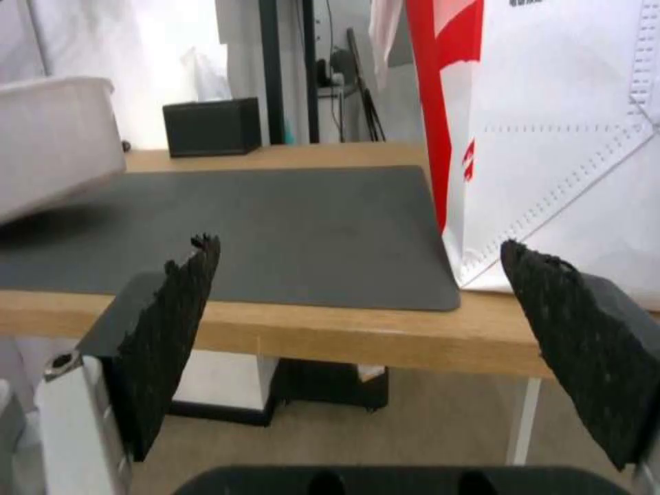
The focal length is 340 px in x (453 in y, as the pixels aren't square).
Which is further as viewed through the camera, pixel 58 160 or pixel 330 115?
pixel 330 115

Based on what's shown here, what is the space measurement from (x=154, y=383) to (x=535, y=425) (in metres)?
1.389

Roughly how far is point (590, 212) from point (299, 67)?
1435 mm

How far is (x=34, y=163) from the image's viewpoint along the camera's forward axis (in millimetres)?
377

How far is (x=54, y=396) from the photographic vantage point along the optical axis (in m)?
0.066

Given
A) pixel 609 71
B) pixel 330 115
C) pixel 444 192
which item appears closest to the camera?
pixel 609 71

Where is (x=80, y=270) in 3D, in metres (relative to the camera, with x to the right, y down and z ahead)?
(-0.276, 0.018, 0.367)

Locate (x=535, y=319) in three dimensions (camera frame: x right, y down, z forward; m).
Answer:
(0.065, 0.017, 0.106)

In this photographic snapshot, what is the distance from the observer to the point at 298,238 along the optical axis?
0.382 metres

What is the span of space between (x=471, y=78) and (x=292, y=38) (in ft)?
4.292

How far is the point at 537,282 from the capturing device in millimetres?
105

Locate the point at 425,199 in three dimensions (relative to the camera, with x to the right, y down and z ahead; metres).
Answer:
(0.131, -0.051, 0.465)

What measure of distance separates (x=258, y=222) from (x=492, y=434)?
109.3 centimetres

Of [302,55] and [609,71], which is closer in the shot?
[609,71]

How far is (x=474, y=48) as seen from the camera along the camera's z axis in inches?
8.80

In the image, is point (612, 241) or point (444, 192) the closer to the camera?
point (612, 241)

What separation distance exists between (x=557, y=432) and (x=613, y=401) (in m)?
1.342

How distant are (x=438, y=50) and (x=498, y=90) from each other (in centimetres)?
5.1

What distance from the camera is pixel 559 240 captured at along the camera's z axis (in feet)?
0.746

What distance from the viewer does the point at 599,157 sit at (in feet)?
0.686

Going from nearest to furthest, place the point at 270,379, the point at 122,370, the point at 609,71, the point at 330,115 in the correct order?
the point at 122,370 < the point at 609,71 < the point at 270,379 < the point at 330,115

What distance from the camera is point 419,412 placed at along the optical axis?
4.058 feet

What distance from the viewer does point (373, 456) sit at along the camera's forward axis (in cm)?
110.9
